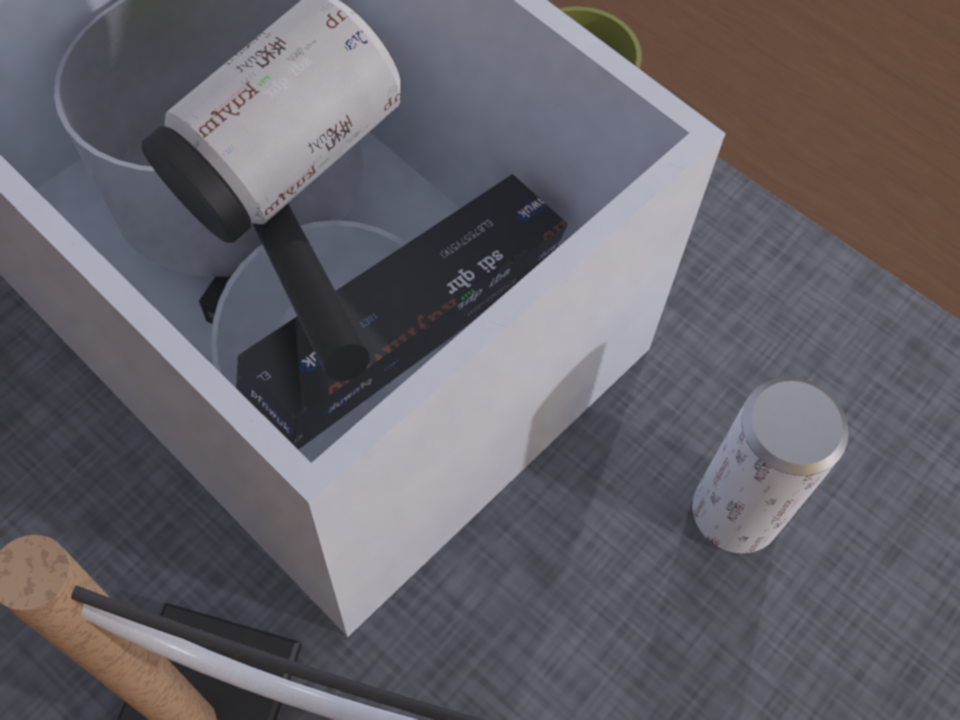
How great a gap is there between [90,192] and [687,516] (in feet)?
1.459

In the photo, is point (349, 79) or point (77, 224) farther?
point (77, 224)

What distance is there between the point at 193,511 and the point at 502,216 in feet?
0.821

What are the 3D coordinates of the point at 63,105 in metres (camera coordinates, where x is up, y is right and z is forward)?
(0.147, -0.241, 0.670)

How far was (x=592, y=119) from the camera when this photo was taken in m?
0.596

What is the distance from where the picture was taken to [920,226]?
5.430 feet

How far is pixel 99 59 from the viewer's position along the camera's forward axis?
71.6 cm

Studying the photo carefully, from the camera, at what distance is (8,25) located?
66.9cm

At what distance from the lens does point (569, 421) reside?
2.321 feet

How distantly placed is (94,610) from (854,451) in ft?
1.588

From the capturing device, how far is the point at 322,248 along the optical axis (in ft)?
2.242

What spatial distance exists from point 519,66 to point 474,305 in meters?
0.130

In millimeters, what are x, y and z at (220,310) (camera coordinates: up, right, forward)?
(28, -148, 660)

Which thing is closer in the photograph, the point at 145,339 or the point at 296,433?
the point at 145,339

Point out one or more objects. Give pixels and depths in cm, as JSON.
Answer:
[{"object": "box", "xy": [404, 308], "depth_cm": 60.3}, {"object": "jar", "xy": [274, 117], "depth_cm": 55.1}]

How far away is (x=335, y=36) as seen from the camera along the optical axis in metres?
0.560

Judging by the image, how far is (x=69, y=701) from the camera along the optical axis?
63.0cm

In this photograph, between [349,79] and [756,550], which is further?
[756,550]
